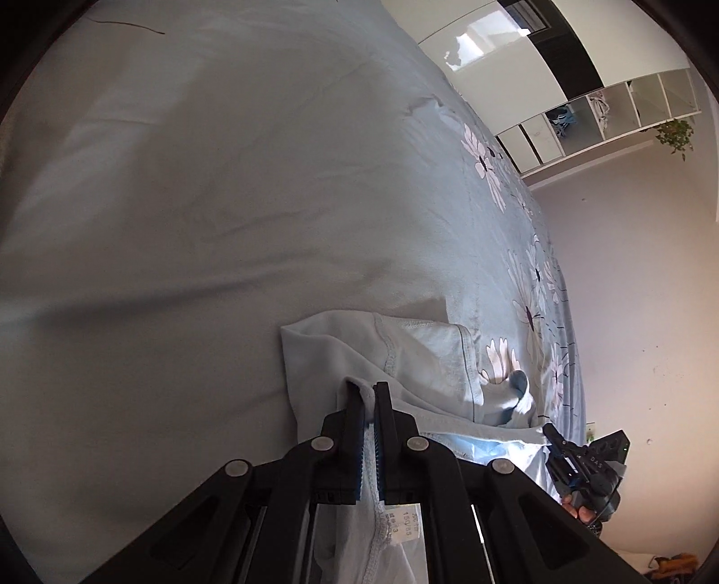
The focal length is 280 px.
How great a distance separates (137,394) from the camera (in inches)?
2.94

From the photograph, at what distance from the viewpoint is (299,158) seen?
15.9 cm

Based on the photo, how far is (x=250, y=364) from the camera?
0.365 ft

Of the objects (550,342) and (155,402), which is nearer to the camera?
(155,402)

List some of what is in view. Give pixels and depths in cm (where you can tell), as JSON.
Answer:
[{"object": "pale blue garment", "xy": [417, 360], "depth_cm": 17.5}, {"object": "floor", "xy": [638, 291]}]

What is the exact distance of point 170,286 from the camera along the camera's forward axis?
93 millimetres

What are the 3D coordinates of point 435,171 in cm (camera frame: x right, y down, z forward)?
(8.9, -18.0, 30.2)

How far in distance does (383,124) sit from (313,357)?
10.47 inches

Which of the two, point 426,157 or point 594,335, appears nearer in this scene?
point 426,157

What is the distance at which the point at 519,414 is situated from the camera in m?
0.280

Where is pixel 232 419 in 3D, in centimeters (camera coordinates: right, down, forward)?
(-5.4, 4.3, 9.9)

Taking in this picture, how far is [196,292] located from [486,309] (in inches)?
11.15

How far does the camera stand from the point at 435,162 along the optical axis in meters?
0.313

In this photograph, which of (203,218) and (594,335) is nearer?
(203,218)

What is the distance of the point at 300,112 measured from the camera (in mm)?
172

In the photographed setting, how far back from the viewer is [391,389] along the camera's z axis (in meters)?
0.151

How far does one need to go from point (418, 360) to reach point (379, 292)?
51 mm

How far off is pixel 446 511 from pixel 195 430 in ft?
0.305
